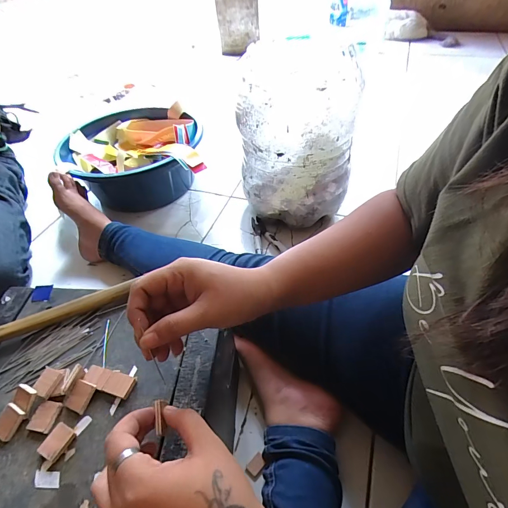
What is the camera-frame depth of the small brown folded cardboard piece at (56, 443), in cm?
27.1
